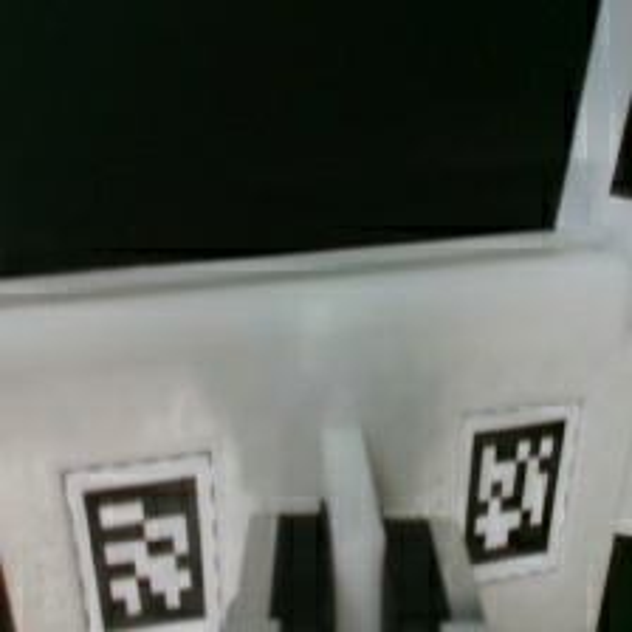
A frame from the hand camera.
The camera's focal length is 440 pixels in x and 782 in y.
Out of the spot at pixel (4,35) and the spot at pixel (588,588), the one further from the camera is the spot at pixel (588,588).
Out of the spot at pixel (235,557) and the spot at pixel (331,495), the one further from the camera is the spot at pixel (235,557).
Relative to the camera, the spot at pixel (303,331) sits at a depth of 78mm.
Measured from the camera, the spot at pixel (40,40) is 74mm away.
The z-distance from the camera to the spot at pixel (557,258) is 84mm.
The distance of the spot at pixel (303,331) from the spot at pixel (557,258) is about 48mm.
